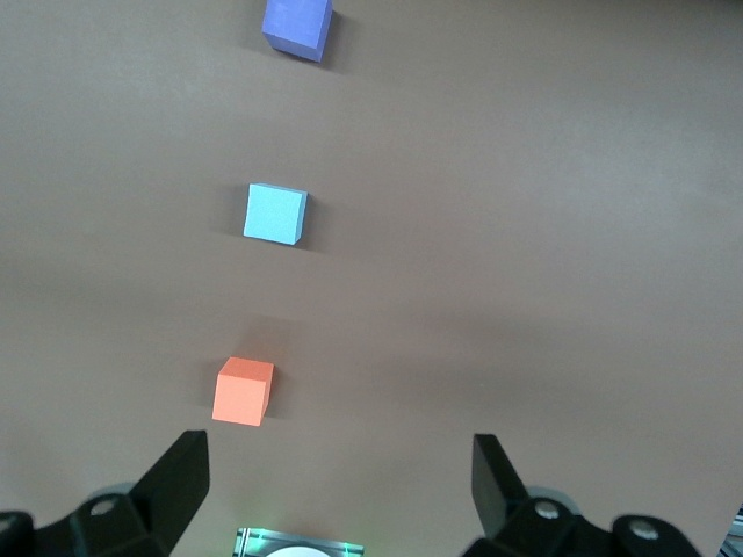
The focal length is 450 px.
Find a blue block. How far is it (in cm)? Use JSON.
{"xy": [295, 23], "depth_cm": 46.5}
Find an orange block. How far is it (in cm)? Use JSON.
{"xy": [244, 380], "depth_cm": 55.6}
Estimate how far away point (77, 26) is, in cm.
50.5
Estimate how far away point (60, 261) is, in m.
0.566
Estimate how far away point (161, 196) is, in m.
0.554
